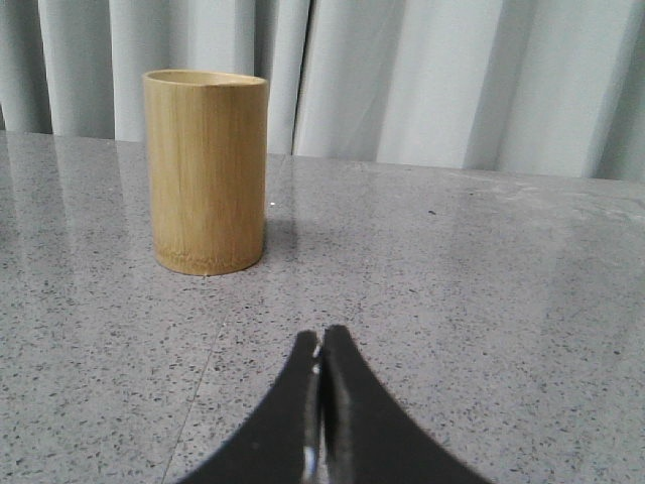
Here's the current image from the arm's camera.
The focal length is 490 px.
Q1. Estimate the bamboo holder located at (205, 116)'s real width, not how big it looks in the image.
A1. 7.7cm

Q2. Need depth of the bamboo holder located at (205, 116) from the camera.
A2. 30.0cm

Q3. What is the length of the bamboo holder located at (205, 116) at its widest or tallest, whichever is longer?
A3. 14.6cm

